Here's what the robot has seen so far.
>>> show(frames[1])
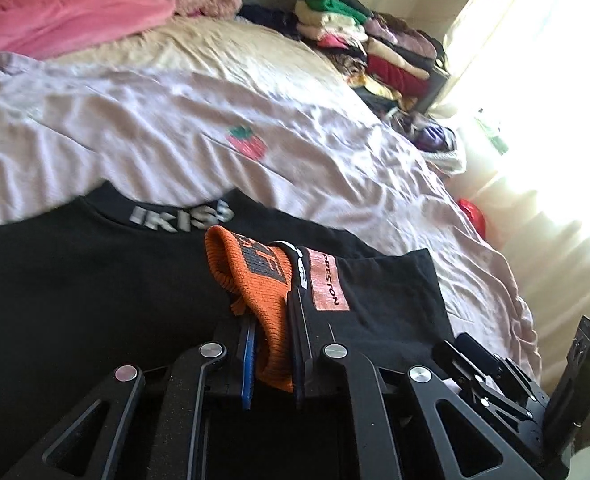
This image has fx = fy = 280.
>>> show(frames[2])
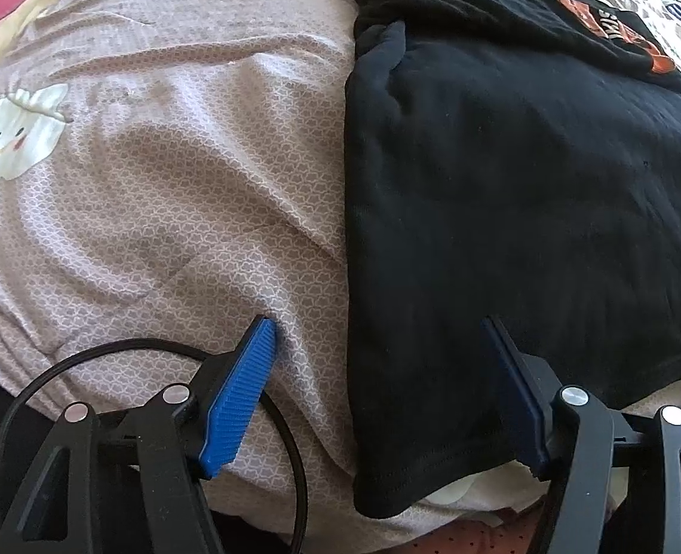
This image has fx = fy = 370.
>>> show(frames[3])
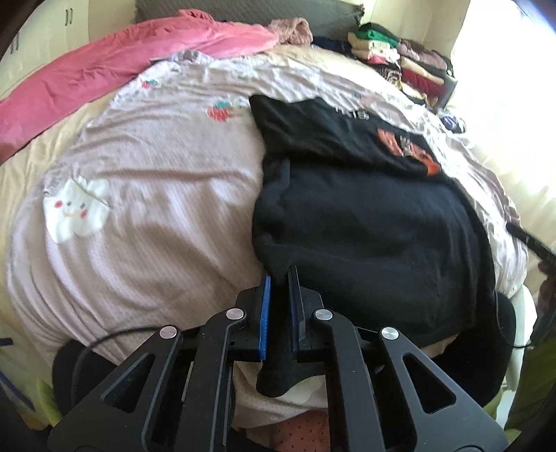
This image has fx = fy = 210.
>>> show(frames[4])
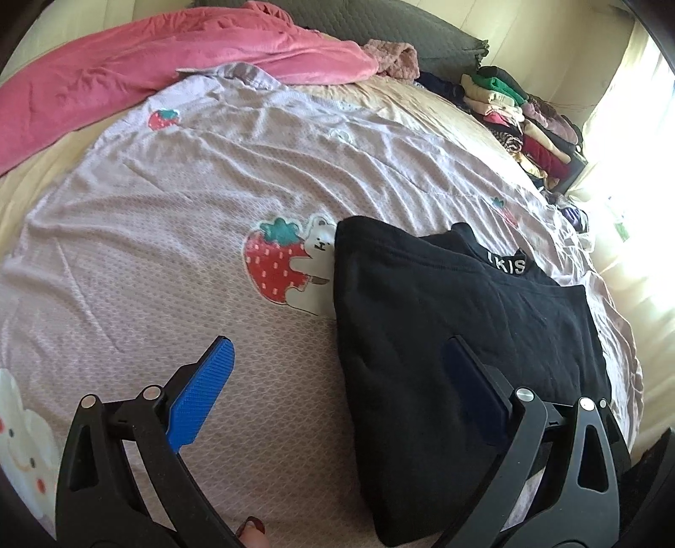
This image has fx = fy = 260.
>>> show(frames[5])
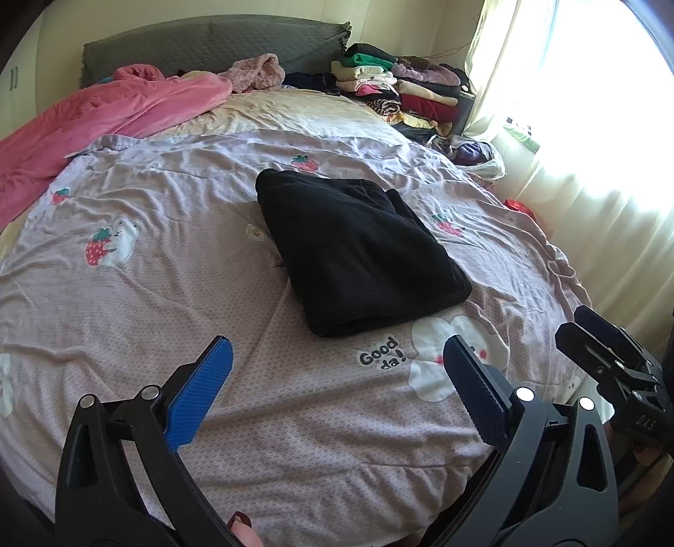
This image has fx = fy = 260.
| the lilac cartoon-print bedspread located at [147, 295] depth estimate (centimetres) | 22.0 |
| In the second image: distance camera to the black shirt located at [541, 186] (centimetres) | 14.0 |
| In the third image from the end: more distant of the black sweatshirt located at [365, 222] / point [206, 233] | black sweatshirt located at [365, 222] |
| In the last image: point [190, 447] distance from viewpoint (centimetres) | 13.7 |
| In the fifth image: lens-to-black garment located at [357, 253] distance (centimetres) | 24.0 |
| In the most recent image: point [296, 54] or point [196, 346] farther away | point [296, 54] |
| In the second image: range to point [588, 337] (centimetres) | 13.3 |
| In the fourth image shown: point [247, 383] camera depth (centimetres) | 12.6 |
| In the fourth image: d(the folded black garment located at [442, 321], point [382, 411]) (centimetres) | 8.1 |
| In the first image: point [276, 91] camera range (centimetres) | 57.3 |
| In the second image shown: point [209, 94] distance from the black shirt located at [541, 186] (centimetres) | 16.0 |
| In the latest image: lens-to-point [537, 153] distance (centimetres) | 116.1 |
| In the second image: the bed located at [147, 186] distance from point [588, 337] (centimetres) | 19.8 |
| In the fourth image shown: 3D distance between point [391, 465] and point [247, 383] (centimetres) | 8.7 |
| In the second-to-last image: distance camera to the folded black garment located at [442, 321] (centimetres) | 16.7 |
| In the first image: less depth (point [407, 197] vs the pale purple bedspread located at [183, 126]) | pale purple bedspread located at [183, 126] |
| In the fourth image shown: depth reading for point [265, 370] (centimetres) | 13.4 |
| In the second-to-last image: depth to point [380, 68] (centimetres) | 104.8 |
